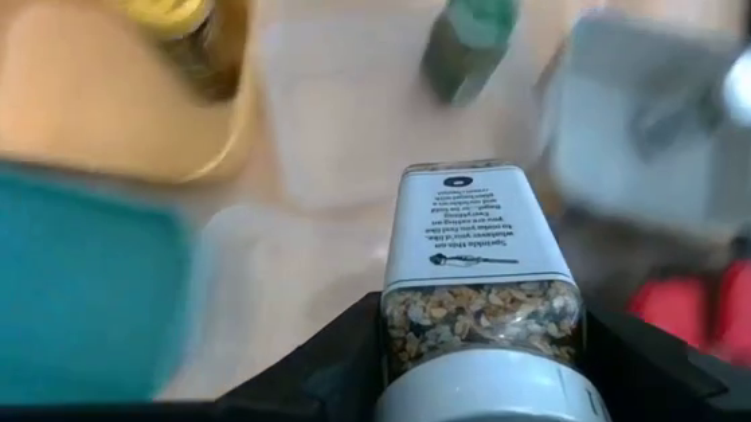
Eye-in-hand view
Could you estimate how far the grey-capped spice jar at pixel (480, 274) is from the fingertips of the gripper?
0.019 meters
